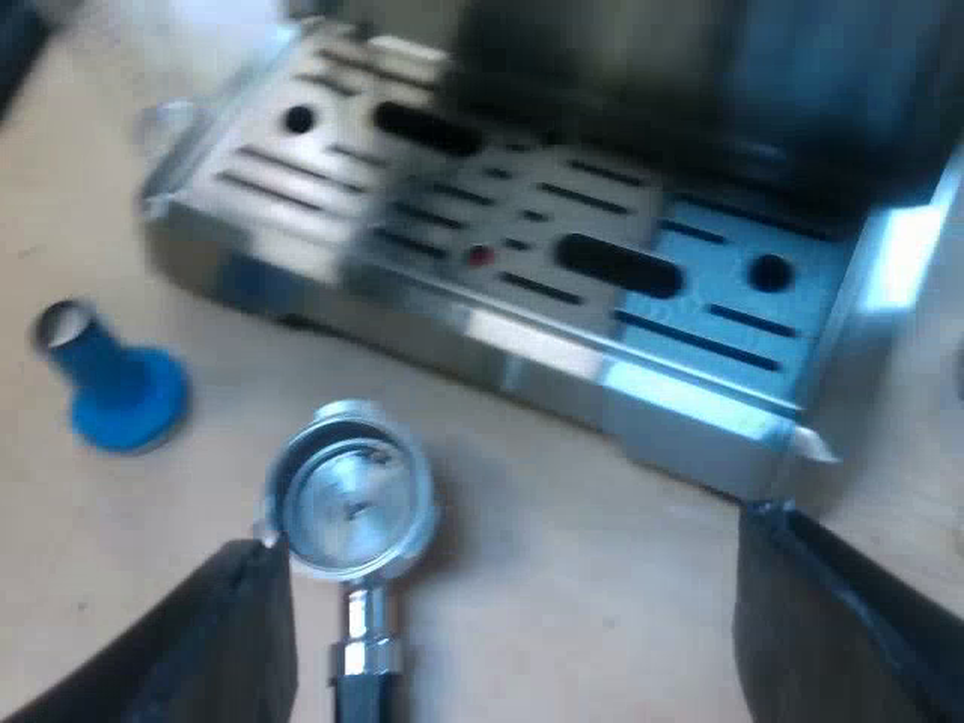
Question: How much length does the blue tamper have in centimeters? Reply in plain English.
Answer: Tip to tip, the blue tamper measures about 7.2 centimetres.

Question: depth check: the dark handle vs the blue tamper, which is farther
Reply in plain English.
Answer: Between the dark handle and the blue tamper, the object deeper in the scene is the blue tamper.

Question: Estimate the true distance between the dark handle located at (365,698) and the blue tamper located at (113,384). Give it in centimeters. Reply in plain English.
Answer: The dark handle and the blue tamper are 17.7 centimetres apart.

